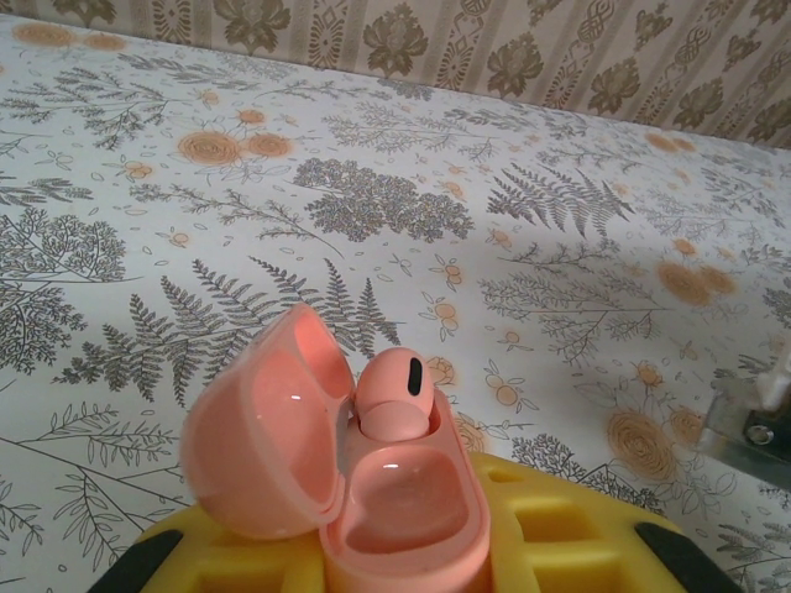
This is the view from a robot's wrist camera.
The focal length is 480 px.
distance camera the salmon-pink charging case at (278,463)
Reply in plain English.
Approximately 60 mm.
Not the length, the width: how wide is the tiny salmon-pink plastic earbud at (393,398)? Reply in plain English.
15 mm
How far is it from the salmon-pink charging case at (278,463) over to the tiny salmon-pink plastic earbud at (393,398)? Reply in plain English.
My estimate is 32 mm.
please estimate depth for the flower-printed table covering at (577,268)
Reply in plain English.
Close to 350 mm.
